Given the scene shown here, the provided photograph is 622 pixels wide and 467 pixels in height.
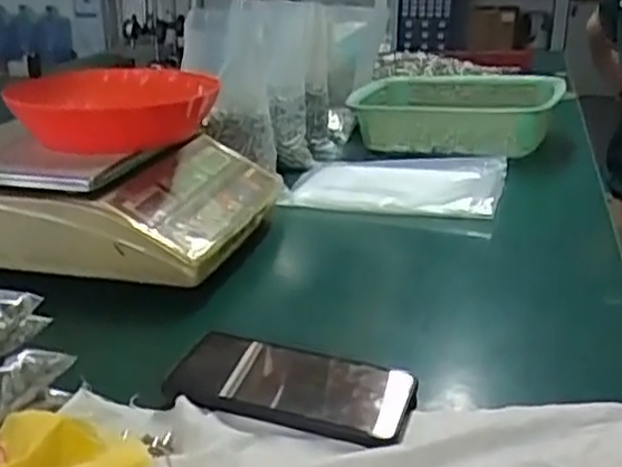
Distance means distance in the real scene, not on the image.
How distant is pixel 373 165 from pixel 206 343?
502 millimetres

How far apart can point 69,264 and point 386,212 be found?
1.199 feet

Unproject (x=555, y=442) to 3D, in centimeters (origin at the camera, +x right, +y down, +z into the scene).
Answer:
(15.0, 12.8, 46.8)

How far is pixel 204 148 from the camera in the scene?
0.84 m

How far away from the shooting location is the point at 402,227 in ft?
2.88

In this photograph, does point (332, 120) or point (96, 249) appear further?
point (332, 120)

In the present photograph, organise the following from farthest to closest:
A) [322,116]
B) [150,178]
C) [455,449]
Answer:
[322,116]
[150,178]
[455,449]

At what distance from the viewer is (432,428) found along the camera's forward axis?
19.10 inches

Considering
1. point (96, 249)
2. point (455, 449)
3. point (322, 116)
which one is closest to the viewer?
point (455, 449)

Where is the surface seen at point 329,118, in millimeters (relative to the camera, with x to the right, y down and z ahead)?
(29, -175, 1159)

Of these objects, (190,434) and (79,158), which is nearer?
(190,434)

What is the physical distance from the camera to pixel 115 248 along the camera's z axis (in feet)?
2.13

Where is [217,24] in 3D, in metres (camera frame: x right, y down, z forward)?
(-0.121, -0.269, 0.975)

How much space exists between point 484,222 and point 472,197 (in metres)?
0.03

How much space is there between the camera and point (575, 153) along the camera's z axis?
1.02 metres

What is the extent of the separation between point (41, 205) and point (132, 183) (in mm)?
91

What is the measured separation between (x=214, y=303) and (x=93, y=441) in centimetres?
43.5

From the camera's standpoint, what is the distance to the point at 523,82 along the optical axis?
120.4 cm

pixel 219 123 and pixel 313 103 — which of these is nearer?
pixel 219 123

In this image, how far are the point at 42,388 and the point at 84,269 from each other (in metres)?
0.21

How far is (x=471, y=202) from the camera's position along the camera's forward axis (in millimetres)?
843

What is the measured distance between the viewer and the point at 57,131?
2.348ft

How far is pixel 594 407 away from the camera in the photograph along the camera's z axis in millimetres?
494
